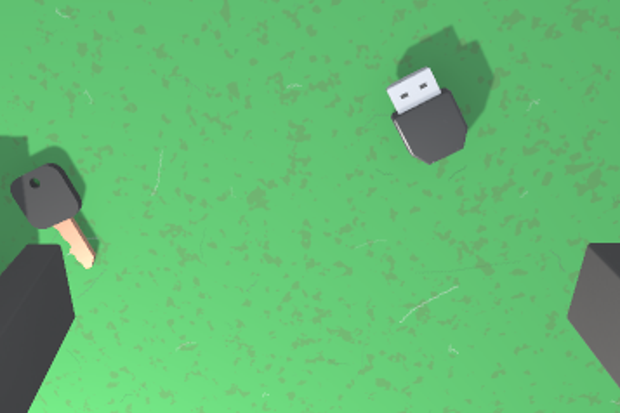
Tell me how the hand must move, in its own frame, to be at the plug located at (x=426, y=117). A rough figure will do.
4 cm to the right, 2 cm up, 6 cm forward
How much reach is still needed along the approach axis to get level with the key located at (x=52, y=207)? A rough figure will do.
7 cm
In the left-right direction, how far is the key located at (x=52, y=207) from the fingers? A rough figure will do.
9 cm to the left
